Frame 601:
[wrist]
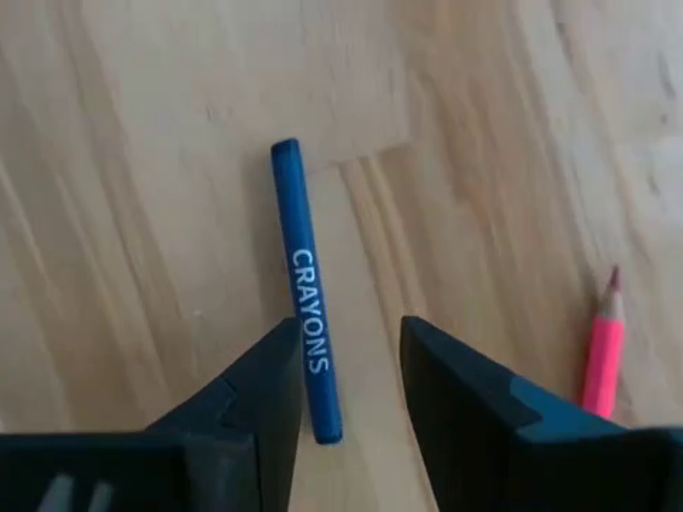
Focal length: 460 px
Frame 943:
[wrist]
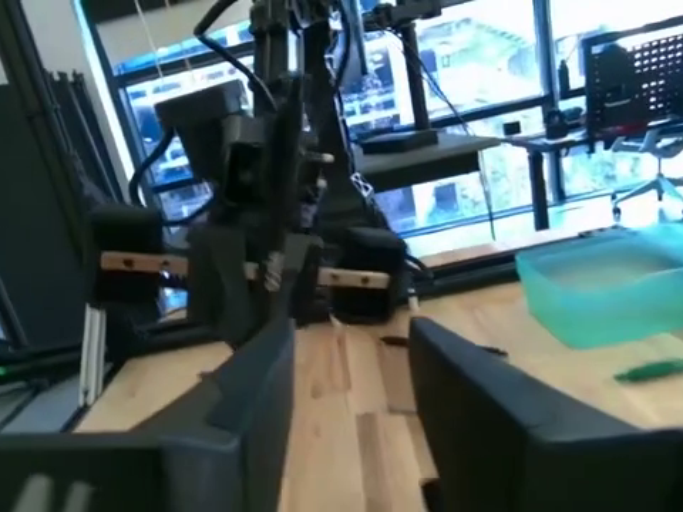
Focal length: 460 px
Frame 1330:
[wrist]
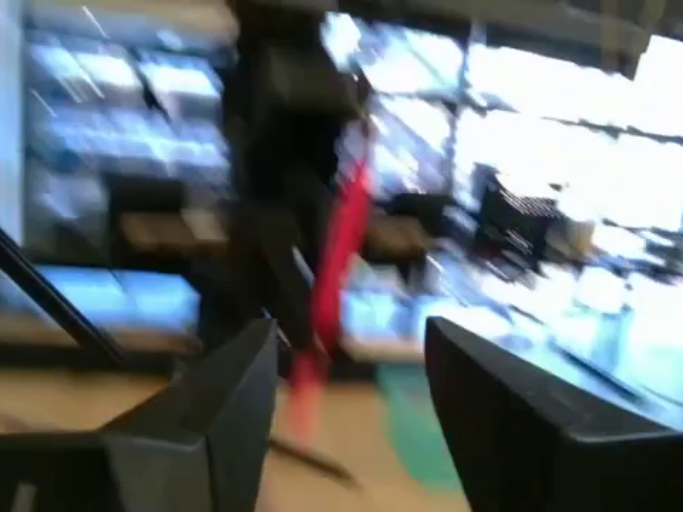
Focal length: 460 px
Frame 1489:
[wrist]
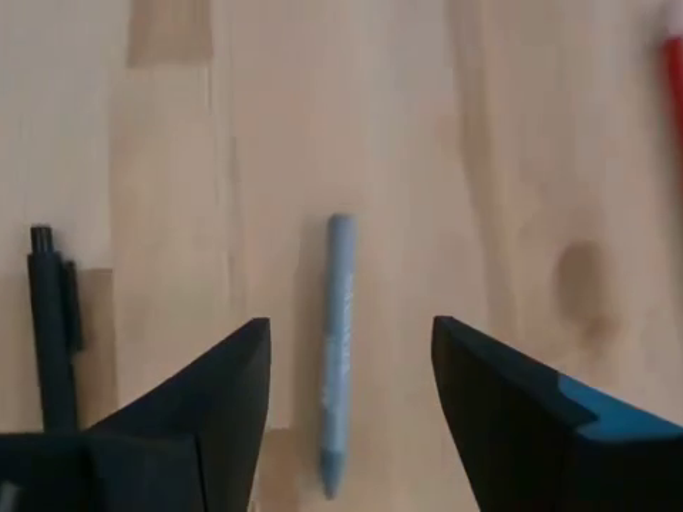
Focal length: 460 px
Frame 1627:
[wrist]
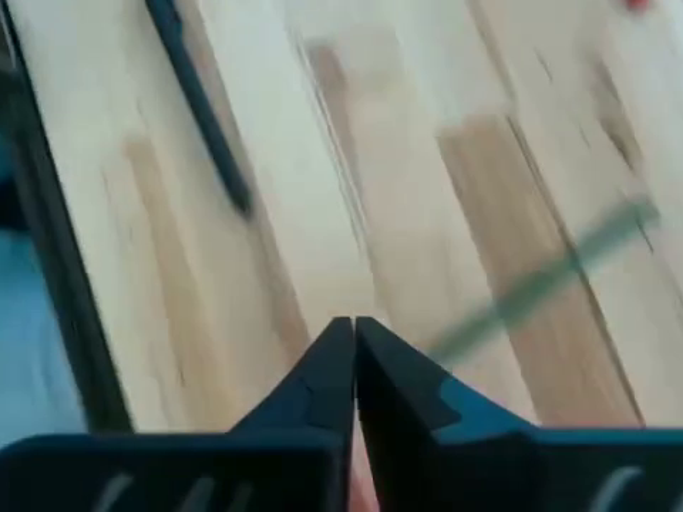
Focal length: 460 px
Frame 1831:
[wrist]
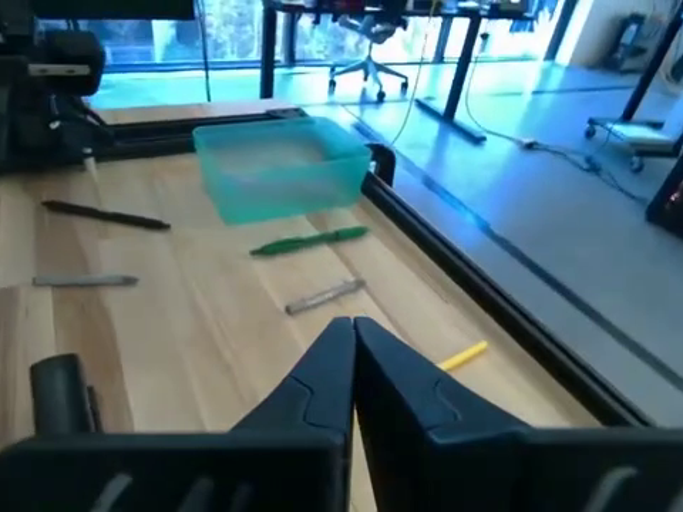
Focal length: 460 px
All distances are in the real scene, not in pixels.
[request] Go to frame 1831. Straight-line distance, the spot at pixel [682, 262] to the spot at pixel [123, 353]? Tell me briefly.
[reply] I'd say 2601 millimetres.
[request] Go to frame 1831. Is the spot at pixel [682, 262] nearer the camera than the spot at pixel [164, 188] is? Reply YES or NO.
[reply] NO.
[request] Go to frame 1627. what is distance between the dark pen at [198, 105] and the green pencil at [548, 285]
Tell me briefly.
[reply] They're about 184 millimetres apart.
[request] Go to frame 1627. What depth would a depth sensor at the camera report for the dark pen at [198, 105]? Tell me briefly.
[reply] Depth: 218 millimetres.
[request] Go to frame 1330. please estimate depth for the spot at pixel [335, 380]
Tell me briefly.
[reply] The spot at pixel [335, 380] sits about 619 millimetres away.
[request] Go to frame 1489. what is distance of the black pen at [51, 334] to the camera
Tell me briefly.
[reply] Looks like 136 millimetres.
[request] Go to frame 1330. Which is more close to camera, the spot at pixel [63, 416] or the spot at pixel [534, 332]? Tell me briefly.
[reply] The spot at pixel [63, 416], by the look of it.
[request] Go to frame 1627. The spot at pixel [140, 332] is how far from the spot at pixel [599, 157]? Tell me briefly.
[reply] About 231 millimetres.
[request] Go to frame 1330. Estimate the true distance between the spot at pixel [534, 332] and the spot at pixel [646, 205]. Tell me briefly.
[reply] Straight line: 1417 millimetres.
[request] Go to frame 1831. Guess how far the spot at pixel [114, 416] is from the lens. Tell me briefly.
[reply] Close to 300 millimetres.
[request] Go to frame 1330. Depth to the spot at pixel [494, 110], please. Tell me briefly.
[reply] Looks like 3534 millimetres.
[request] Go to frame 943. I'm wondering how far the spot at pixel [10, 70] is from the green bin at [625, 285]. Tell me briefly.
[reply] About 710 millimetres, straight-line.
